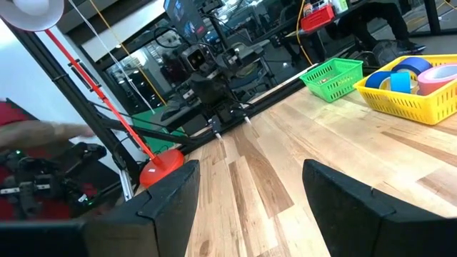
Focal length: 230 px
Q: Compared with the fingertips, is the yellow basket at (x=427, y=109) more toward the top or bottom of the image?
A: top
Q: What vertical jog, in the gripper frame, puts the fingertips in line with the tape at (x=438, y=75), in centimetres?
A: 1.1 centimetres up
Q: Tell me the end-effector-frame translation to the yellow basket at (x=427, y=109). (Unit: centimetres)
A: 25.4 centimetres right, then 3.0 centimetres down, then 20.7 centimetres forward
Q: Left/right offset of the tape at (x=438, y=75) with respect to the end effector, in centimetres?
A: 29.1 centimetres right
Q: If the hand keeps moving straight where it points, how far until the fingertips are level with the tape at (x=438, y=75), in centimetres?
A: around 24.7 centimetres
